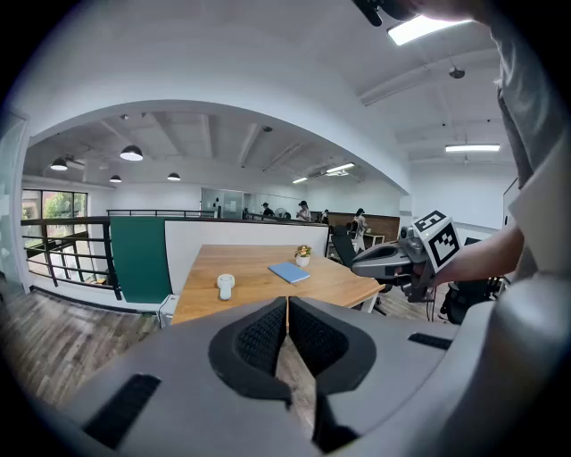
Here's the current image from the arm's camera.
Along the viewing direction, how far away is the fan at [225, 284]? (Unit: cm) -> about 49.7cm
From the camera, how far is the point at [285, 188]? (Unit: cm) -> about 693.2cm
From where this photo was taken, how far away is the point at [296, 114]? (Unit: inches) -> about 54.1in
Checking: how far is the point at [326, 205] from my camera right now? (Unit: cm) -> about 648.2cm
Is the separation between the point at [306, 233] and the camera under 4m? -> yes
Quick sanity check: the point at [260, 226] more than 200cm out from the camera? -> no
